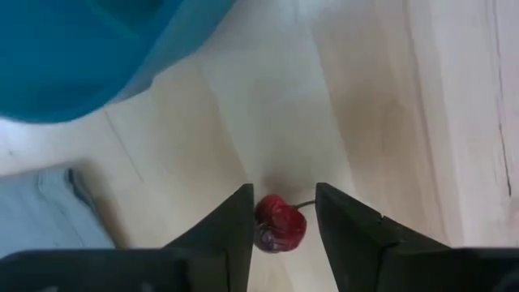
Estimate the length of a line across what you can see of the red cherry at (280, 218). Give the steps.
Real size ~ 2.2 cm
Edges: (280, 197), (280, 251)
Size in pixels = 251 - 197 = 54 px
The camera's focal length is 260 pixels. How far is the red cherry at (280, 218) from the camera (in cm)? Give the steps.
Distance from the camera = focal length * real size / size in pixels = 260 * 2.2 / 54 = 10.6 cm
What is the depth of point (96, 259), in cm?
3.5
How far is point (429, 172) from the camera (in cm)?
11.9
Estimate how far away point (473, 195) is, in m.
0.123
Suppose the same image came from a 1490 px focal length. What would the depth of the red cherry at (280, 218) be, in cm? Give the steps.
Distance from the camera = focal length * real size / size in pixels = 1490 * 2.2 / 54 = 60.7 cm
